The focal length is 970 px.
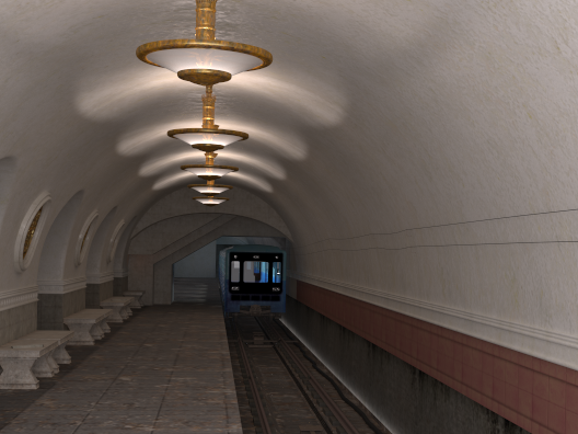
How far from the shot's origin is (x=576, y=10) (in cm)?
534

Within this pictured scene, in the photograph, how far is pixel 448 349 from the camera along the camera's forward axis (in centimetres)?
1136

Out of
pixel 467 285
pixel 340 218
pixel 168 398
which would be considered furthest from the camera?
pixel 340 218

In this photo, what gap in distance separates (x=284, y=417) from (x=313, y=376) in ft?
16.3

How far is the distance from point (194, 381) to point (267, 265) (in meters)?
21.0

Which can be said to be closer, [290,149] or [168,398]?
[168,398]

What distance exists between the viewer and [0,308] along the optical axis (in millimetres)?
13081

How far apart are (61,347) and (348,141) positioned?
5.91 meters

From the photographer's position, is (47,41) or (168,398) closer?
(47,41)

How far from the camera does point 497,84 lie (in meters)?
7.13

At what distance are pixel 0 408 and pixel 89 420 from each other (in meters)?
1.35

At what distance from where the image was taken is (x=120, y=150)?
16.8 m

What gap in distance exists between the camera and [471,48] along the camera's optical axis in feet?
23.0

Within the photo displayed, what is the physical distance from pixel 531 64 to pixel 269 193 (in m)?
21.4

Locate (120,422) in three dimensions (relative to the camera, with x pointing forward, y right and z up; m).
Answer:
(10.25, -1.77, -2.17)

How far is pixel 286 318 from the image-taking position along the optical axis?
37.8 meters

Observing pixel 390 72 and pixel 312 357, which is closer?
pixel 390 72

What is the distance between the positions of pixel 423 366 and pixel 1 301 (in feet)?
18.7

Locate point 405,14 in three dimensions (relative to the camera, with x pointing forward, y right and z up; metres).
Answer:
(7.33, 0.88, 1.51)

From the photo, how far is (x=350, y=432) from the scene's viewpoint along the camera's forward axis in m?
14.8

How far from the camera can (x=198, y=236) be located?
1293 inches

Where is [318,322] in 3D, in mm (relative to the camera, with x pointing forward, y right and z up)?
(26425, 796, -2890)

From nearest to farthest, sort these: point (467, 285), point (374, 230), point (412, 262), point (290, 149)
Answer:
1. point (467, 285)
2. point (412, 262)
3. point (374, 230)
4. point (290, 149)
